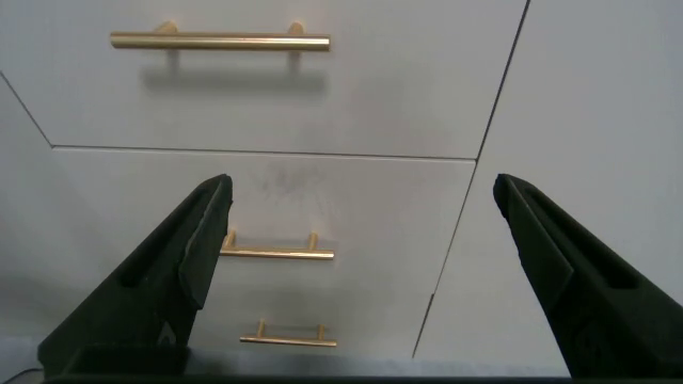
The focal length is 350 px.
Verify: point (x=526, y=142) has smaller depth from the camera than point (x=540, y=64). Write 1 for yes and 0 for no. 0
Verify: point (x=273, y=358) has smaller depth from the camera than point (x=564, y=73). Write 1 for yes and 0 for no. 0
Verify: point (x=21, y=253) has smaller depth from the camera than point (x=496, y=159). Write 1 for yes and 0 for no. 0
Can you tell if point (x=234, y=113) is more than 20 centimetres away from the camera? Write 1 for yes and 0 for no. 1
